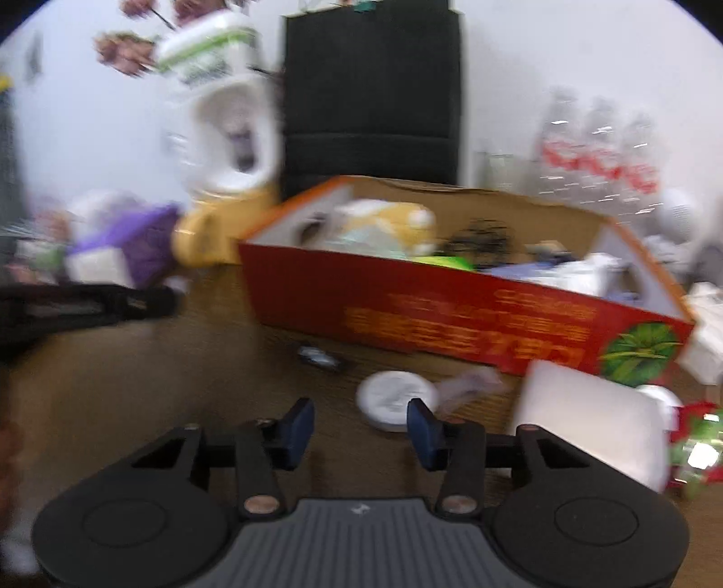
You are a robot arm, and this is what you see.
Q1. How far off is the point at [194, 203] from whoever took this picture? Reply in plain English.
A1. Estimated at 32.7 cm.

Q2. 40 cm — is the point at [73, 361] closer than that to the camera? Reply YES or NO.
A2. YES.

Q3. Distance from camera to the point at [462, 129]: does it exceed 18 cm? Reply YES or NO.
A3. YES.

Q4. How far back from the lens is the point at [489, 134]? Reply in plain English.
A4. Maybe 41.2 cm.

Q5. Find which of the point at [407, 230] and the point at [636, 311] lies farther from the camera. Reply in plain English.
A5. Farther: the point at [407, 230]

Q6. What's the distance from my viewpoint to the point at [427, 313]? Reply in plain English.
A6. Approximately 20.0 cm.

